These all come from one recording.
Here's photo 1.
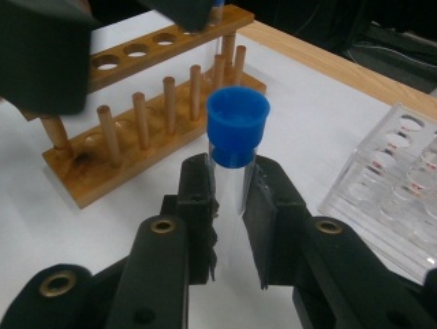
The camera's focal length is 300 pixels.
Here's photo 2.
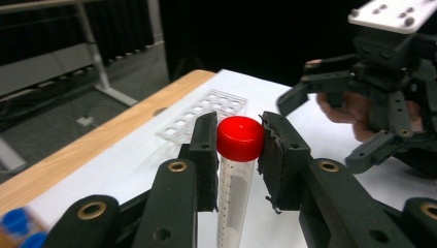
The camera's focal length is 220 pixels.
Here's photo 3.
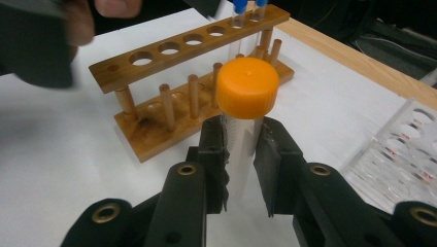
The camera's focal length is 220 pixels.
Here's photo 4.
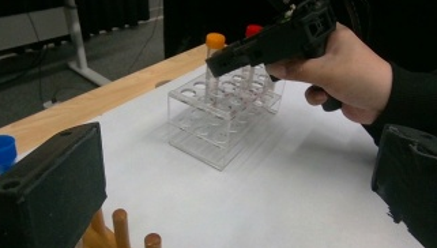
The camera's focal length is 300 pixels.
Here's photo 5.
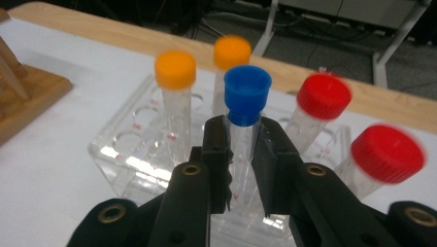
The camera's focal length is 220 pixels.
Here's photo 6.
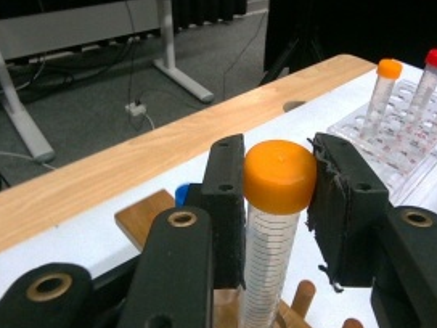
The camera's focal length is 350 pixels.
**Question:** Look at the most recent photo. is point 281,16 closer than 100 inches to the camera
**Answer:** yes

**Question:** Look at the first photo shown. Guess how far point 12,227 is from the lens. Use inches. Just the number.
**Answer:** 8.8

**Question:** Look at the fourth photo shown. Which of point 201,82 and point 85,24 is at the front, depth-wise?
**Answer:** point 201,82

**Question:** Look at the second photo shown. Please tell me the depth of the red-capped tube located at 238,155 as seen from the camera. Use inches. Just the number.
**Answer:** 3.5

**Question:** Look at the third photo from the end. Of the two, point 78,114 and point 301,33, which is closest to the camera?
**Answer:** point 301,33

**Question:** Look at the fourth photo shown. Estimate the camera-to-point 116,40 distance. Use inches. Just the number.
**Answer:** 91.0

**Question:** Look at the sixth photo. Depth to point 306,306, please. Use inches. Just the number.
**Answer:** 7.6

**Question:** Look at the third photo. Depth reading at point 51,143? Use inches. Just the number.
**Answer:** 9.8

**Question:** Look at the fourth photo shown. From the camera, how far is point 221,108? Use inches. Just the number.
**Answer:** 12.3

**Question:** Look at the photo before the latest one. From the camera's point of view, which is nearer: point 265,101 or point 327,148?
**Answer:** point 265,101

